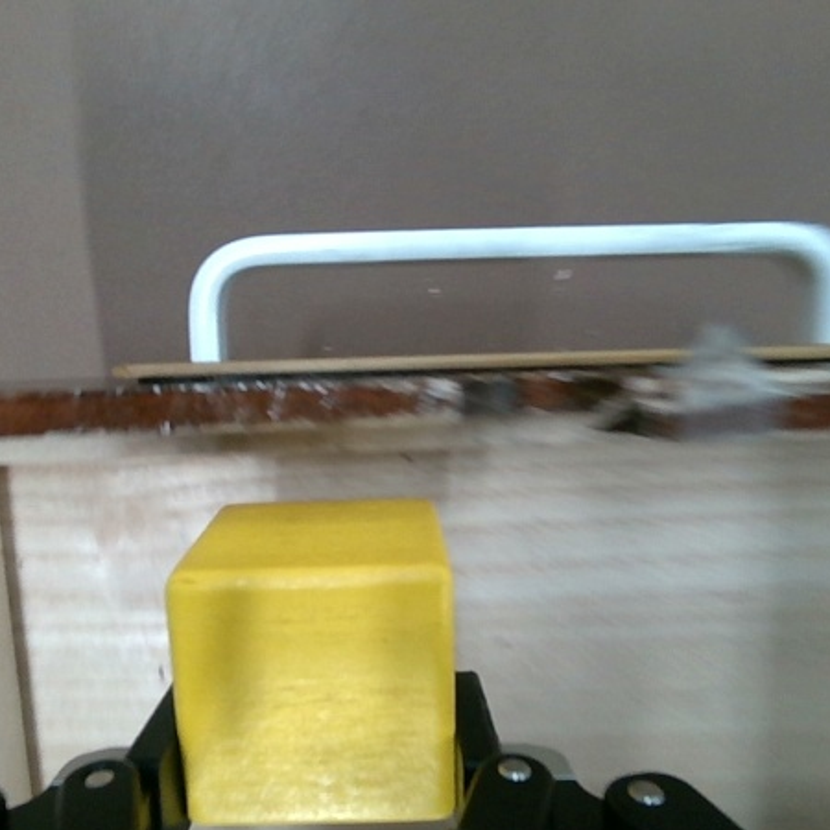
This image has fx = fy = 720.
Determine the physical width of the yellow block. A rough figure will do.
5 cm
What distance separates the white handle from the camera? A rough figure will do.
17 cm
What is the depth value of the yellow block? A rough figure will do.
12 cm
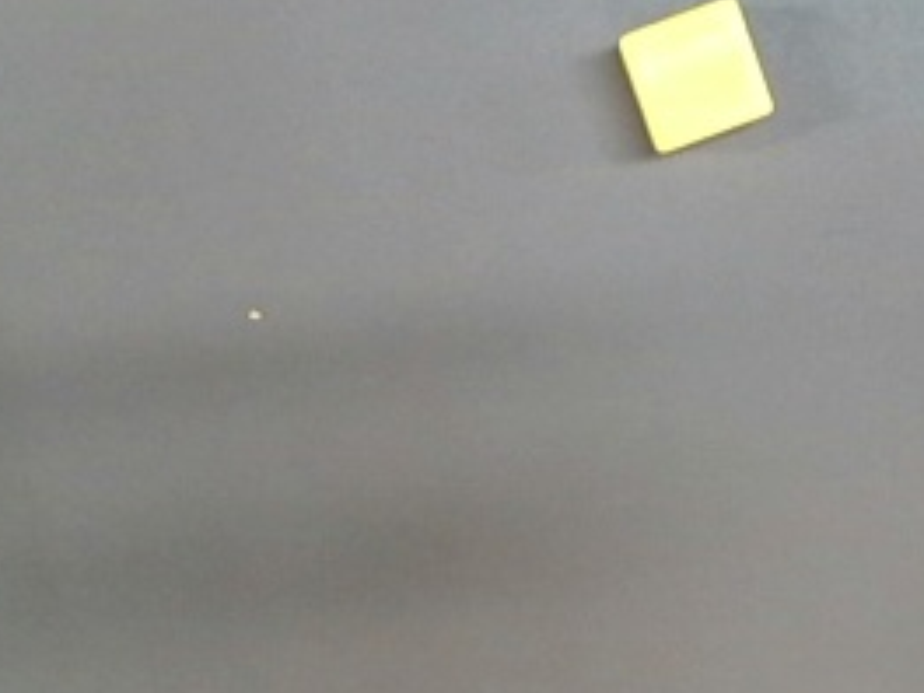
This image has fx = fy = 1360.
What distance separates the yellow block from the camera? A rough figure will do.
55 cm
